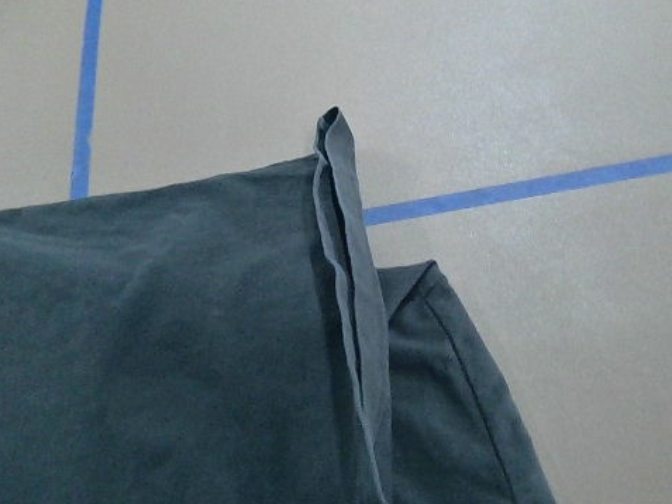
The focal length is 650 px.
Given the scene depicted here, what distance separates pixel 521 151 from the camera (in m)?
0.332

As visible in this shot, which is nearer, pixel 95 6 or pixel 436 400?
pixel 436 400

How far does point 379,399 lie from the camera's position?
0.843ft

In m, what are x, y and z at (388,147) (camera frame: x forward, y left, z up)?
(0.345, -0.028, 0.055)

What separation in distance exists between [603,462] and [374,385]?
95mm

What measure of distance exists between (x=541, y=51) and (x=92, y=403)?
0.295 m

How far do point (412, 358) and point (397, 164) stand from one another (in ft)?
0.370

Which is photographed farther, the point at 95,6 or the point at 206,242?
the point at 95,6

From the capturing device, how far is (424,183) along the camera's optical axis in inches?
12.95

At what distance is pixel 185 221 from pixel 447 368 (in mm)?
146

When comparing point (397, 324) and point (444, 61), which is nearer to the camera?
point (397, 324)

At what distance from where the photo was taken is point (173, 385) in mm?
271

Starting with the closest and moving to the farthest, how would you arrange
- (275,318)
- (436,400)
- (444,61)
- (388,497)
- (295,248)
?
1. (388,497)
2. (436,400)
3. (275,318)
4. (295,248)
5. (444,61)

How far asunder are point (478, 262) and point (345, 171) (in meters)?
0.081

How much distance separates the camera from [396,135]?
34.8cm

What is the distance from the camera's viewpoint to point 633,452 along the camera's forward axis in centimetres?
24.8

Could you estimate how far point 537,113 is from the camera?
344mm

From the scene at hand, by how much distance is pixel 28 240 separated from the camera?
0.334 m

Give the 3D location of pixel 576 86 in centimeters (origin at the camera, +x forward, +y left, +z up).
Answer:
(35.0, -13.1, 9.0)

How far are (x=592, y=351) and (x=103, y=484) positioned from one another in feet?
0.673

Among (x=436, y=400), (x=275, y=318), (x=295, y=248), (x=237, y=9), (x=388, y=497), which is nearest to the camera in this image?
(x=388, y=497)

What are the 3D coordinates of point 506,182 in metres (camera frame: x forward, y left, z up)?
(0.323, -0.085, 0.035)

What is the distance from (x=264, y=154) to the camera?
35.4cm
